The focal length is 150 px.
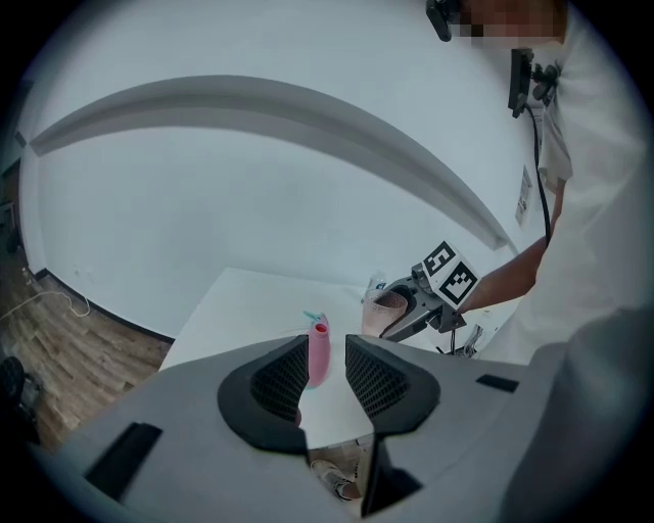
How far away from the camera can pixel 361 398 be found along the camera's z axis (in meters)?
0.08

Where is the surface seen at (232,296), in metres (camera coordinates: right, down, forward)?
(-0.321, 0.117, 0.458)

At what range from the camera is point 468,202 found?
0.81 m

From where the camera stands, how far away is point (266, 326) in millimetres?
398

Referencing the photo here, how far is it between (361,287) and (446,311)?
0.64 metres

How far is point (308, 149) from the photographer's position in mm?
556

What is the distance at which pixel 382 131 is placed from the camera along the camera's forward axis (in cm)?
50.4

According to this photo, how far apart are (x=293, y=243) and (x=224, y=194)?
372 millimetres

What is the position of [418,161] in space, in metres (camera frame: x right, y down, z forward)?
(0.451, -0.507, 0.640)

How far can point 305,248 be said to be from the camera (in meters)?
0.71

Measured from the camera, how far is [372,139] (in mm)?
584

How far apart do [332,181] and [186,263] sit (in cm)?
80.4

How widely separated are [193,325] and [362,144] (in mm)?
891

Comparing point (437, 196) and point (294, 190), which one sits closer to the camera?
point (294, 190)

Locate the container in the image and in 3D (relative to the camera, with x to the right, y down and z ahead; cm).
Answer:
[319,346], at (-1.8, 14.9, 24.9)

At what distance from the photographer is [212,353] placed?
0.26 m

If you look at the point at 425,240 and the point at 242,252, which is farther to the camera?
the point at 425,240

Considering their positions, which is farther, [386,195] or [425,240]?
[425,240]
